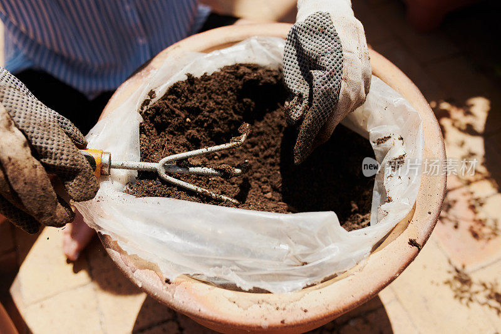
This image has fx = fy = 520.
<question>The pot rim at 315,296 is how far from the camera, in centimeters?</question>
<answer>50.2cm</answer>
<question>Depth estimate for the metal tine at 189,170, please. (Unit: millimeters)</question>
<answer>589mm</answer>
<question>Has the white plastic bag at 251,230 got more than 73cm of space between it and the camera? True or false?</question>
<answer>False</answer>
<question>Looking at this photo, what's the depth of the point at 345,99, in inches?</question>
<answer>22.2in</answer>
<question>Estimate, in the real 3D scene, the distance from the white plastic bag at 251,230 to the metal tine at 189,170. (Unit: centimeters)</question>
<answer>11.7cm</answer>
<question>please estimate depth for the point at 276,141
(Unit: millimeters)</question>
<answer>656mm</answer>
